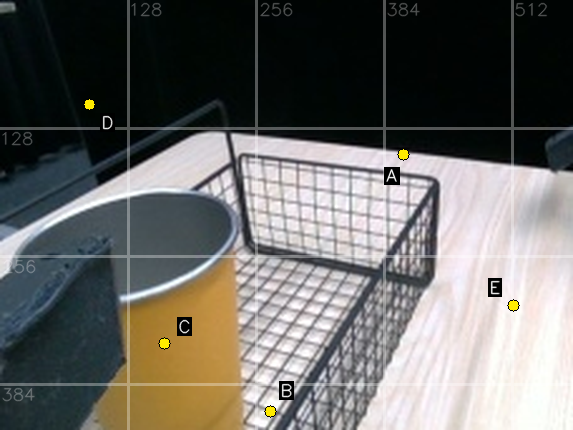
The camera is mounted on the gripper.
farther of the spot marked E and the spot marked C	the spot marked E
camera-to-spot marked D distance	154.7cm
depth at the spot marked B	28.0cm
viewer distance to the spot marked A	56.7cm
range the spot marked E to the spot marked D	143.9cm
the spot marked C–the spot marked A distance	42.1cm
